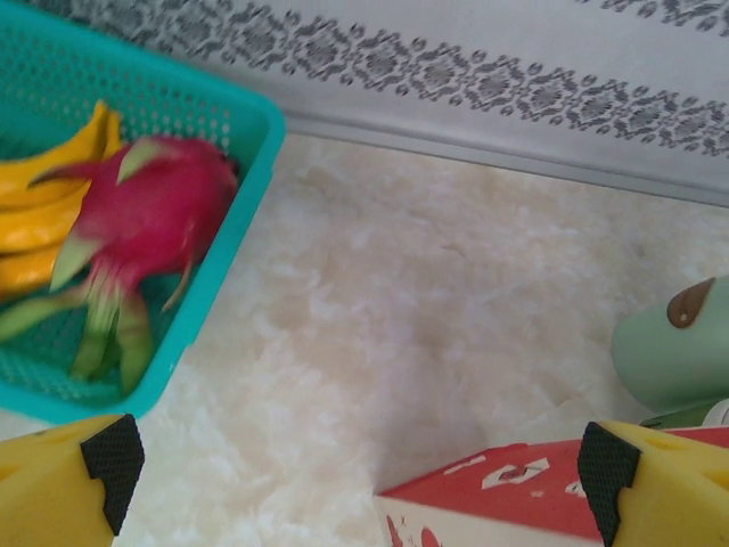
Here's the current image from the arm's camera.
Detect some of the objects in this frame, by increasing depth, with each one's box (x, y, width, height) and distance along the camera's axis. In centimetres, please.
- red and white box: [376, 426, 353, 121], 20.7 cm
- pink dragon fruit: [0, 137, 237, 257], 30.5 cm
- yellow banana: [0, 244, 60, 57], 32.9 cm
- yellow banana: [0, 182, 89, 71], 34.2 cm
- yellow banana: [0, 100, 109, 110], 35.1 cm
- teal plastic basket: [0, 0, 285, 424], 37.0 cm
- yellow banana: [103, 111, 21, 47], 37.2 cm
- light green container: [612, 277, 117, 137], 37.7 cm

